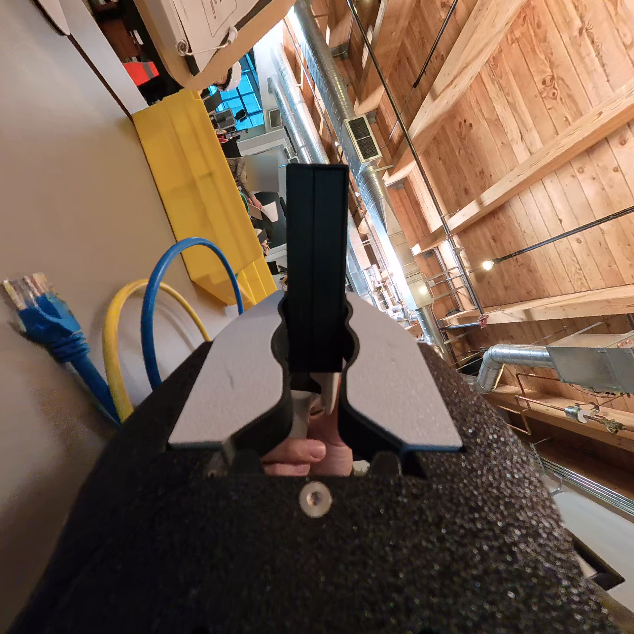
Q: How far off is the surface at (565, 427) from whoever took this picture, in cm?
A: I'd say 276.2 cm.
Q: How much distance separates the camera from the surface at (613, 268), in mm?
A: 2210 mm.
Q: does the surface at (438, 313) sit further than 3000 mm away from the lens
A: Yes
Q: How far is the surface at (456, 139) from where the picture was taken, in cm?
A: Around 320.8 cm.
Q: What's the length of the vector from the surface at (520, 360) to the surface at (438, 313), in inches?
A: Somewhere around 81.4 in.
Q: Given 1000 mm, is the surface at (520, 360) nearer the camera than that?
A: No
